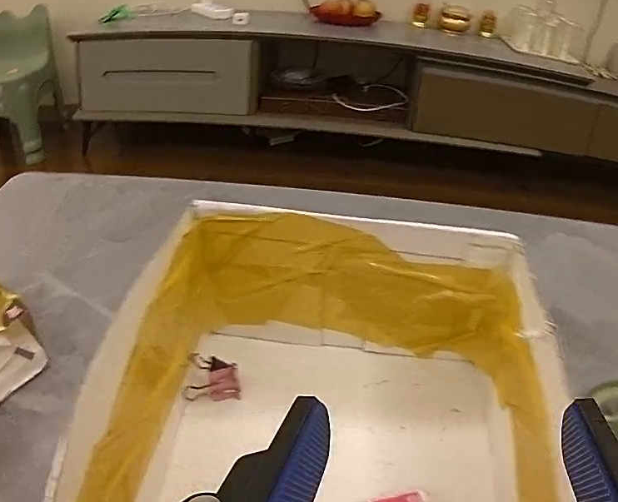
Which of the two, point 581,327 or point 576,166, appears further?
point 576,166

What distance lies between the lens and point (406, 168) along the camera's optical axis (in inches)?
64.91

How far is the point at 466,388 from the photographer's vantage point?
1.188 ft

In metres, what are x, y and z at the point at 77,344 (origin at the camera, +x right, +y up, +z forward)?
(-0.199, -0.073, 0.396)

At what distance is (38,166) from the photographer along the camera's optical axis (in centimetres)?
165.4

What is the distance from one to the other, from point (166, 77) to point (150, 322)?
137.9 cm

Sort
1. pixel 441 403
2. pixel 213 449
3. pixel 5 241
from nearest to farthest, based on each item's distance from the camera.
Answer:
pixel 213 449, pixel 441 403, pixel 5 241

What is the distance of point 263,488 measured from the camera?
3.39 inches

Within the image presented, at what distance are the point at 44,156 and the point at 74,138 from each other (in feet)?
0.523

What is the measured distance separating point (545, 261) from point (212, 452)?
38.7 cm

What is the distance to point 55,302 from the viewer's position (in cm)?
43.4

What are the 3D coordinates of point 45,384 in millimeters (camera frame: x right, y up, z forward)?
(-216, -98, 360)

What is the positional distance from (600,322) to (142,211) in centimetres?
49.7

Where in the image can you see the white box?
(533, 285)

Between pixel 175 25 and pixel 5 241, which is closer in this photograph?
pixel 5 241

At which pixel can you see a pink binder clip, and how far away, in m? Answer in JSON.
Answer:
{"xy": [221, 379], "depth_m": 0.347}

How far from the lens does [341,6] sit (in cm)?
153.4

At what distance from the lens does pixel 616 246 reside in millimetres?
532

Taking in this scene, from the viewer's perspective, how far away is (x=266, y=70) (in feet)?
5.168
